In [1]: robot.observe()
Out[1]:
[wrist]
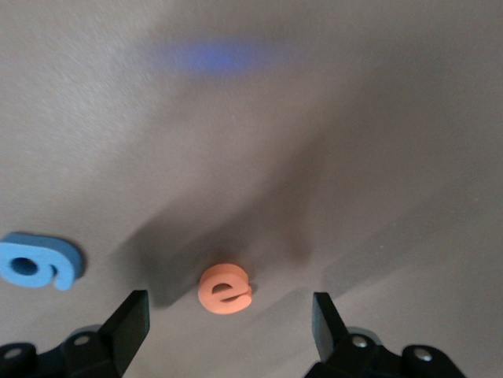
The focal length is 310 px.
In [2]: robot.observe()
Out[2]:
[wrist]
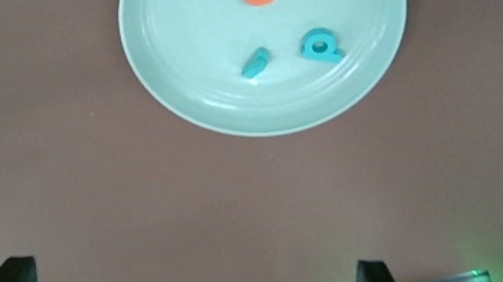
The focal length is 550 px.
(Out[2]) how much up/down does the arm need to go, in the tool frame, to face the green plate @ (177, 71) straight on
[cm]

3.1 centimeters up

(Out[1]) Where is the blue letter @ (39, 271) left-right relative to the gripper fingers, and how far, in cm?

8.6 centimeters left

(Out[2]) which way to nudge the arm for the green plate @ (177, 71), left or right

left

